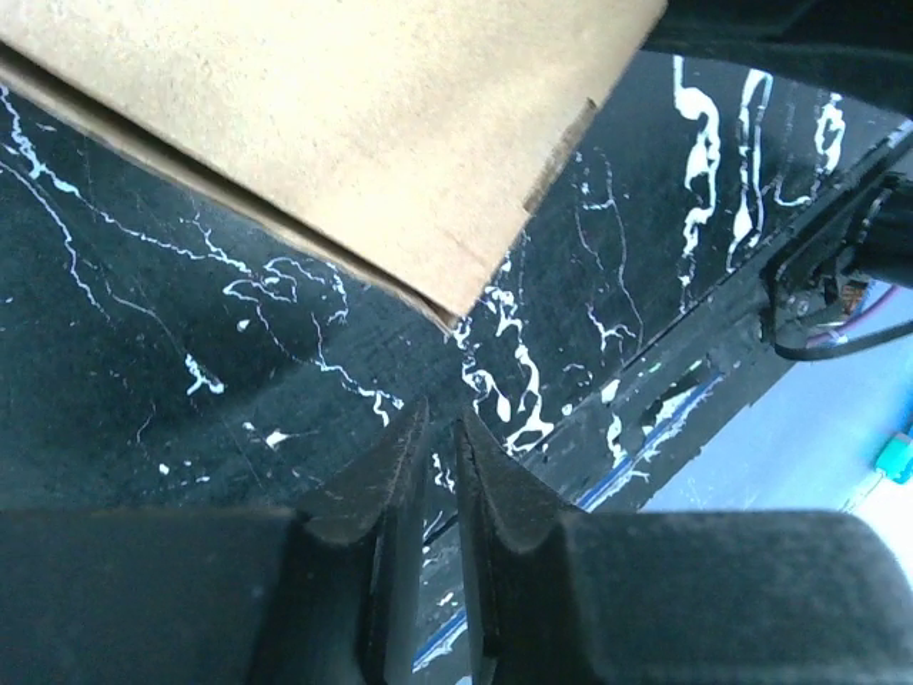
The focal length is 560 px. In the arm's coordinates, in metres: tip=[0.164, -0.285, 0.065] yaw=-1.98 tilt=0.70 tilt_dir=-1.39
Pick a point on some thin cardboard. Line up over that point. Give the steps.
Thin cardboard: pixel (391, 134)
Spot straight below the gripper: (354, 342)
Gap right in the image ~ -0.011 m (as if seen from straight overhead; perspective puts the point's pixel right of the landing spot)
Gap up in the image ~ 0.073 m
Image right, in the arm's axes = (cos(yaw), sin(yaw)) = (cos(-1.98), sin(-1.98)) = (-0.398, -0.917)
Image up, in the arm's axes = (-sin(yaw), cos(yaw)) = (0.917, -0.398)
Move = gap right * image right + gap up * image up = -0.011 * (-0.398, -0.917) + 0.073 * (0.917, -0.398) = (0.071, -0.019) m
Goal = tip + move = (0.164, -0.285) + (0.071, -0.019) = (0.235, -0.304) m
Distance to move = sqrt(0.071**2 + (-0.019)**2) = 0.073 m
Lined up before the move (within 0.02 m)? 0.073 >= 0.02, so no
